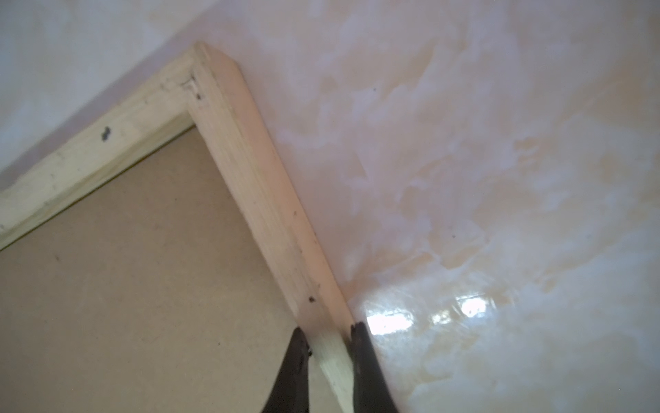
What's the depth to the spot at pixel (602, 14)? roughly 7.0 centimeters
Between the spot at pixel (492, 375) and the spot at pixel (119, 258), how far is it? roughly 18.5 centimeters
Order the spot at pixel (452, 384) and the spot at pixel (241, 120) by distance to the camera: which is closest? the spot at pixel (241, 120)
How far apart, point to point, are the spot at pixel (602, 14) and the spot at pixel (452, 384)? roughly 14.1 centimeters
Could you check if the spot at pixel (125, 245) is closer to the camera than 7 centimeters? no
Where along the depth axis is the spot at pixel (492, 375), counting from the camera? roughly 10.6 centimeters
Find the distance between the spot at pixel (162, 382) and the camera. roughly 13.1 centimeters
